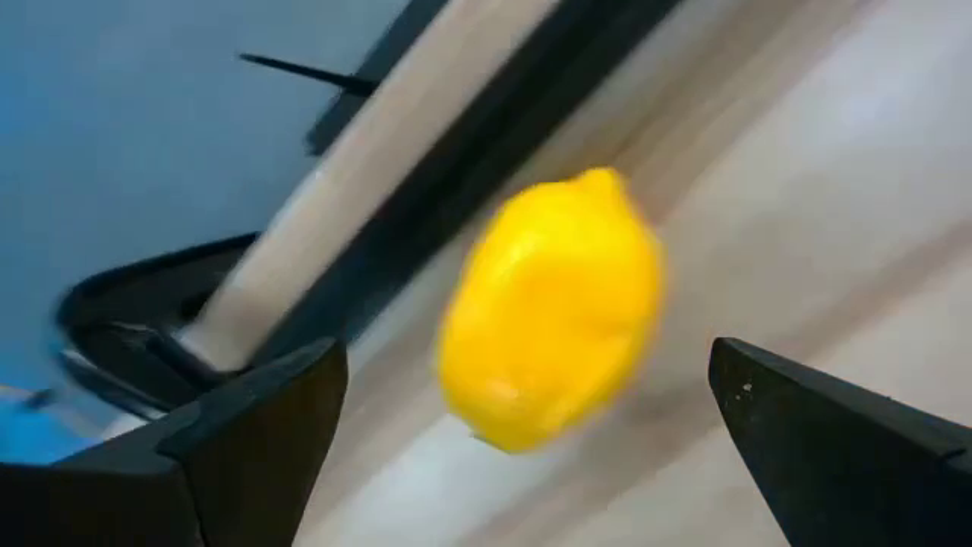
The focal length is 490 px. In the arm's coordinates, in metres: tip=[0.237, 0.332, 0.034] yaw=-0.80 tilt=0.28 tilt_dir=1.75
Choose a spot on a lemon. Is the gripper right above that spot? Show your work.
Lemon: pixel (550, 310)
Spot straight below the gripper: (534, 363)
Gap right in the picture ≈ 0.003 m
Gap up in the picture ≈ 0.013 m
Picture right, in the arm's axes = (cos(yaw), sin(yaw)) = (cos(-0.80), sin(-0.80)) = (0.697, -0.717)
Picture up, in the arm's axes = (-sin(yaw), cos(yaw)) = (0.717, 0.697)
Move = gap right × picture right + gap up × picture up = 0.003 × (0.697, -0.717) + 0.013 × (0.717, 0.697) = (0.011, 0.007) m
New position = tip + move = (0.237, 0.332) + (0.011, 0.007) = (0.248, 0.339) m
Distance to move = √(0.011² + 0.007²) = 0.013 m
Lined up (within 0.02 m)? 0.013 < 0.02, so yes
